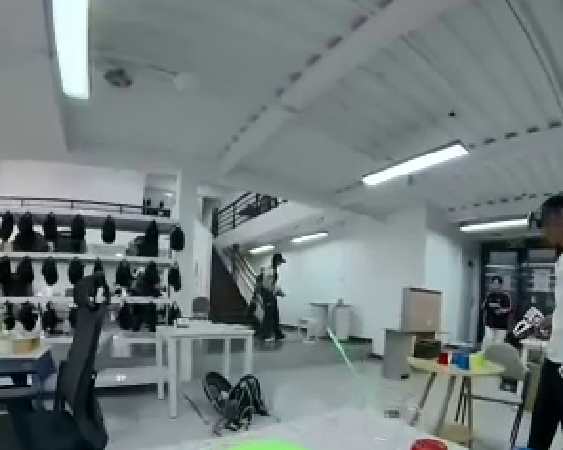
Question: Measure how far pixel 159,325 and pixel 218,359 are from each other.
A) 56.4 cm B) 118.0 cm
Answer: B

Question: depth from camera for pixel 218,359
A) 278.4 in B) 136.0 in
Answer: B

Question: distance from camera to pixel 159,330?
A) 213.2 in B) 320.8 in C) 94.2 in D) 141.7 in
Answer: C

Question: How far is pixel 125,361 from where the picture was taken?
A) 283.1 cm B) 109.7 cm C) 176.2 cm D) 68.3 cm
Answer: A

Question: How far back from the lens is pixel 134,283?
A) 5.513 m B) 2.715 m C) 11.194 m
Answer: B

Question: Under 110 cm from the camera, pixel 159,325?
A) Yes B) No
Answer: B

